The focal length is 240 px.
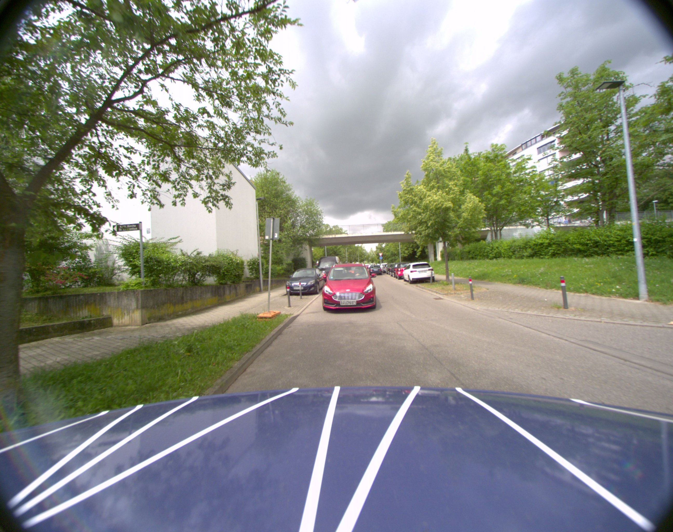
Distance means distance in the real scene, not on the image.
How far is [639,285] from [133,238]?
17230 millimetres

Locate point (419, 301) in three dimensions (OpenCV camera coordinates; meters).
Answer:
(3.61, 1.45, 10.38)

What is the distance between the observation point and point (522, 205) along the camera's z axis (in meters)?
17.4

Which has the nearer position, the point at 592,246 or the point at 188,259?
the point at 188,259

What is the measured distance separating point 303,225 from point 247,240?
9.21 meters

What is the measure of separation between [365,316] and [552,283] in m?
8.09

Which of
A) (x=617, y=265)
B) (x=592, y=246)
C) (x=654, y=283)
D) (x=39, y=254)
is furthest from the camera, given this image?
(x=592, y=246)

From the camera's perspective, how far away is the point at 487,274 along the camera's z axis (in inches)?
585

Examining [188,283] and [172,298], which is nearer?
[172,298]

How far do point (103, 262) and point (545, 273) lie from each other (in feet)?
62.2

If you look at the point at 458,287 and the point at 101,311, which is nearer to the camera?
the point at 101,311

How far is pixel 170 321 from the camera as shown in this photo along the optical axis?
7.63 m

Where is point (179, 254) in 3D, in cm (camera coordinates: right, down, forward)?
(-607, -53, 903)

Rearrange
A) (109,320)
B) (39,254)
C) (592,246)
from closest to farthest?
(109,320)
(39,254)
(592,246)

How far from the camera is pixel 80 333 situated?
5945mm

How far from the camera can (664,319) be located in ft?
17.4

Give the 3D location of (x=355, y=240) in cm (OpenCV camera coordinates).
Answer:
(255, -392, 3359)

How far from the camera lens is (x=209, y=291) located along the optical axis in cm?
1001

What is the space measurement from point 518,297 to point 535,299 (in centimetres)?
58

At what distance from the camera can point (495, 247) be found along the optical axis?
18134mm

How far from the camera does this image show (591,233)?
11542 millimetres

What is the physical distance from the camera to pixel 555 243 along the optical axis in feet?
43.3

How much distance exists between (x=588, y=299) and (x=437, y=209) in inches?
246
